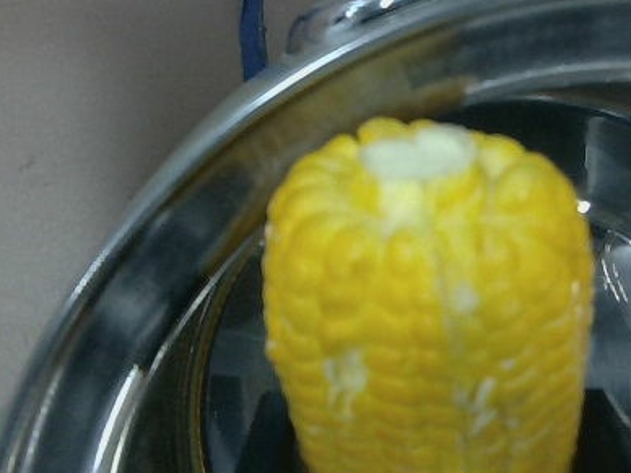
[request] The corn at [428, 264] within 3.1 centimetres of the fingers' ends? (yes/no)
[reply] no
